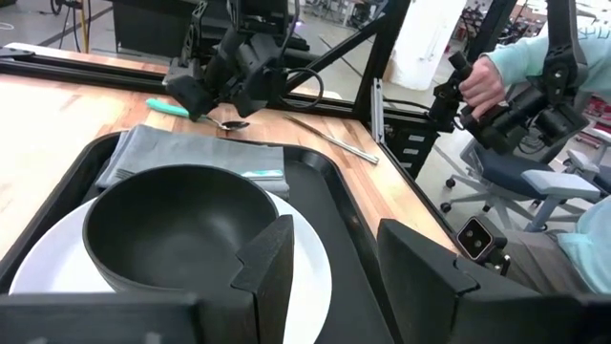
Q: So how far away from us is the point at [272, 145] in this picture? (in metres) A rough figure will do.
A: 0.56 m.
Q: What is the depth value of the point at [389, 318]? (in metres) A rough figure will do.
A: 0.31 m.
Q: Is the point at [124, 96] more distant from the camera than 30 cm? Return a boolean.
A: True
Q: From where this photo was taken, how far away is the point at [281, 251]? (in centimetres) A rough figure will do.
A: 8 cm.
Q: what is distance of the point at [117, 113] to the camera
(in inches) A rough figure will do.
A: 22 in.
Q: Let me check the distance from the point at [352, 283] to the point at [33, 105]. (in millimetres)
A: 595 mm.
